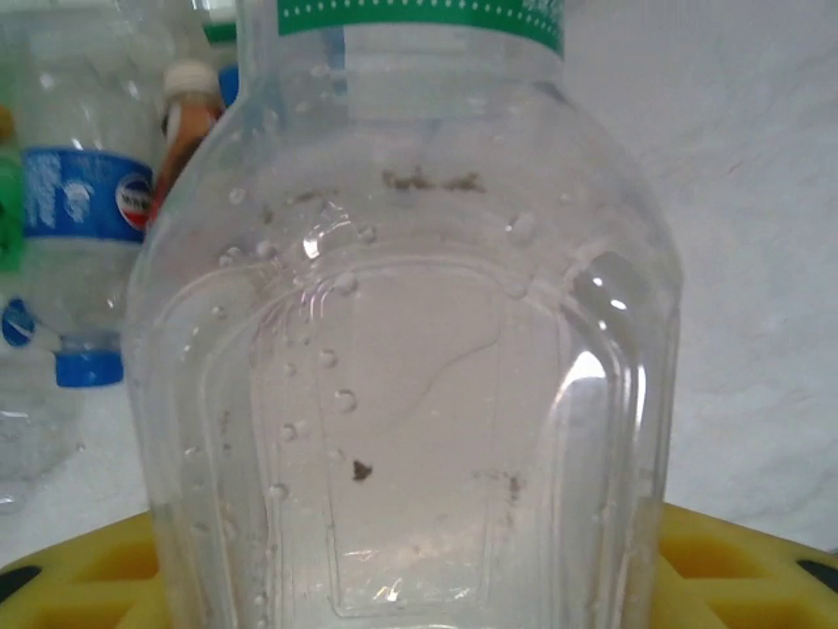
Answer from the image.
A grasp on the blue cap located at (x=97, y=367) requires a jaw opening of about 1.7 centimeters.
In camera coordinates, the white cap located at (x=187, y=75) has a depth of 26.9 centimeters.
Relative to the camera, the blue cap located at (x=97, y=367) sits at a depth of 25.2 centimeters.
